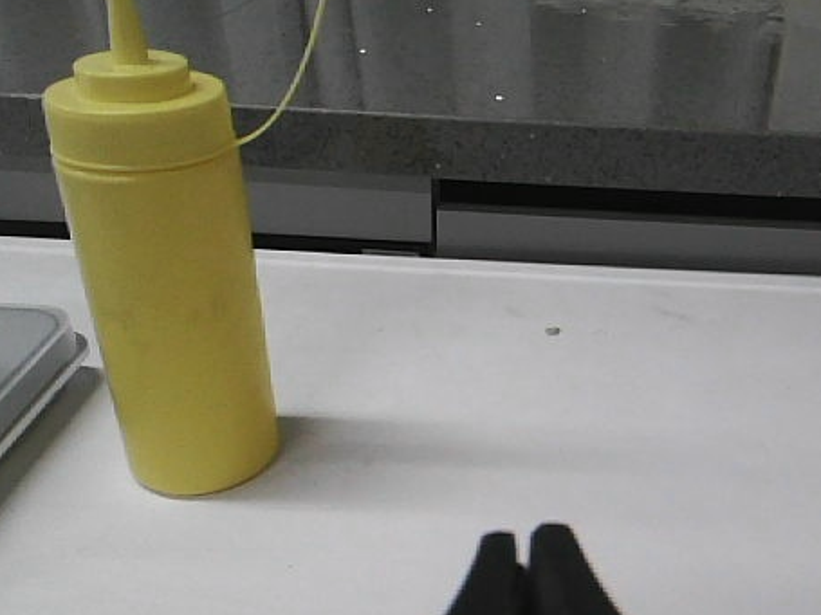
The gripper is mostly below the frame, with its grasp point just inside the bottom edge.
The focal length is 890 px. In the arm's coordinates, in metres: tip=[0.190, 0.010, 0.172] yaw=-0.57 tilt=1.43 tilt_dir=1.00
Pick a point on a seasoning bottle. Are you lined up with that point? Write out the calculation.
Seasoning bottle: pixel (161, 276)
Spot straight below the gripper: below the image
Gap right in the image ≈ -0.132 m
Gap up in the image ≈ 0.202 m
Image right, in the arm's axes = (cos(yaw), sin(yaw)) = (cos(-0.57), sin(-0.57)) = (0.842, -0.540)
Image up, in the arm's axes = (-sin(yaw), cos(yaw)) = (0.540, 0.842)
Move = gap right × image right + gap up × image up = -0.132 × (0.842, -0.540) + 0.202 × (0.540, 0.842) = (-0.002, 0.241) m
New position = tip + move = (0.190, 0.010) + (-0.002, 0.241) = (0.188, 0.251) m
Distance to move = √((-0.002)² + 0.241²) = 0.241 m
Lined up (within 0.02 m)? 0.241 ≥ 0.02, so no
